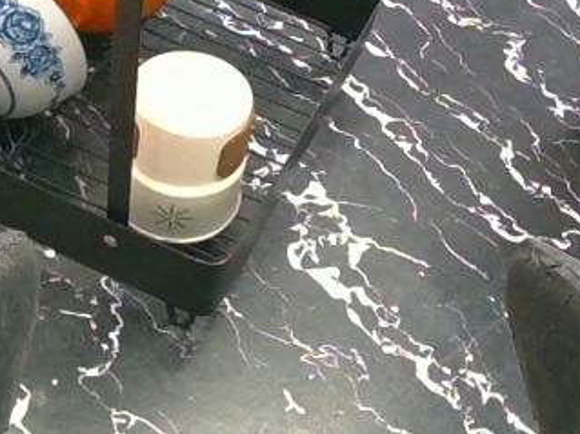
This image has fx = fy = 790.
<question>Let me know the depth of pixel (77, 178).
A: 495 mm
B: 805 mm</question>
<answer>A</answer>
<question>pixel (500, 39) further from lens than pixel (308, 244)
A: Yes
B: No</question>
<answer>A</answer>
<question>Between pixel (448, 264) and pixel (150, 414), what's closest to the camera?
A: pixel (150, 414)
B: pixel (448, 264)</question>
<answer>A</answer>
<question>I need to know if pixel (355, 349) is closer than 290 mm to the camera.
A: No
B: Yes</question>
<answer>A</answer>
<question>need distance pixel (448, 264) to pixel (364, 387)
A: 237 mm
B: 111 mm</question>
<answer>B</answer>
